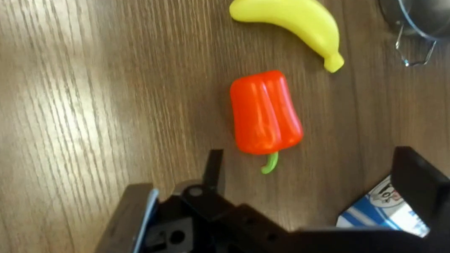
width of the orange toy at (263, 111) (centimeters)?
It's about 4.7 cm across.
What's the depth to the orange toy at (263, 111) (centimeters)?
It's 22.0 cm away.
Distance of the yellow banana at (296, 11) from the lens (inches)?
It's roughly 8.5 in from the lens.
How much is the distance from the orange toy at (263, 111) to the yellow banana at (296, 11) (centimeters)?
Looks like 7.4 cm.
